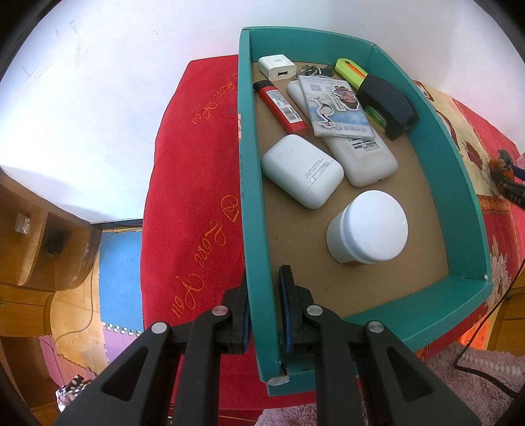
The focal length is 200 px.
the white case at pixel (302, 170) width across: 51 millimeters.
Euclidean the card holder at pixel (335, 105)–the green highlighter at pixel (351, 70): 108 millimeters.
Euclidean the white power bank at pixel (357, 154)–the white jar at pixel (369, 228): 76 millimeters.
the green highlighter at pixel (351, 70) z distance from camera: 187 millimeters.
